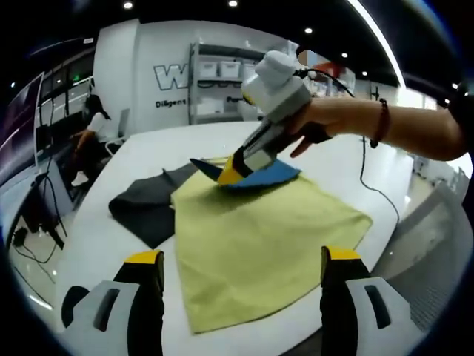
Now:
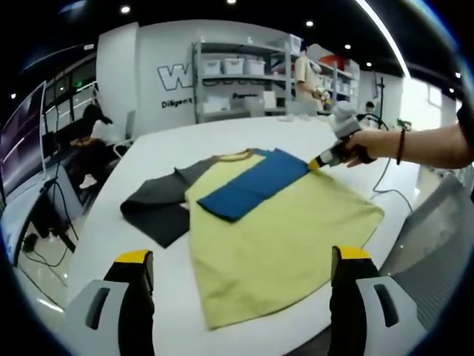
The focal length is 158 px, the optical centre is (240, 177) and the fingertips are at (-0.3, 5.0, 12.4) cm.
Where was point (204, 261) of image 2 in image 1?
[190, 263]
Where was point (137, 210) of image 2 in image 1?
[125, 209]
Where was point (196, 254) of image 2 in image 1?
[182, 256]
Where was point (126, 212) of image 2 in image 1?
[114, 211]
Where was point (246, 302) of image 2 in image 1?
[233, 306]
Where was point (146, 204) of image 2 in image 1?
[134, 204]
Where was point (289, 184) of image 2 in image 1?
[275, 189]
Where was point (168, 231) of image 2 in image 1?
[156, 232]
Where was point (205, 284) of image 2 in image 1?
[190, 287]
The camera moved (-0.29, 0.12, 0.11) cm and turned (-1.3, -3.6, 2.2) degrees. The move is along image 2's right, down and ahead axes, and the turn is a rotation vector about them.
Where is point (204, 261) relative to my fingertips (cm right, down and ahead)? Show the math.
Match in image 1: (190, 263)
Lens distortion: too large to triangulate
Depth by eye ≈ 18.3 cm
Right of the camera ≈ -4.7 cm
Down from the camera ≈ 11.0 cm
Offset = (right, down, depth) − fingertips = (-4.7, 11.0, 18.3) − (-0.3, 5.0, 12.4) = (-4.4, 6.0, 5.9) cm
Between the fingers? no
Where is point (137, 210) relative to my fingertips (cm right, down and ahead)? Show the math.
Match in image 1: (125, 209)
Lens distortion: too large to triangulate
Depth by eye ≈ 26.1 cm
Right of the camera ≈ -20.5 cm
Down from the camera ≈ 6.5 cm
Offset = (right, down, depth) − fingertips = (-20.5, 6.5, 26.1) − (-0.3, 5.0, 12.4) = (-20.2, 1.5, 13.7) cm
Between the fingers? no
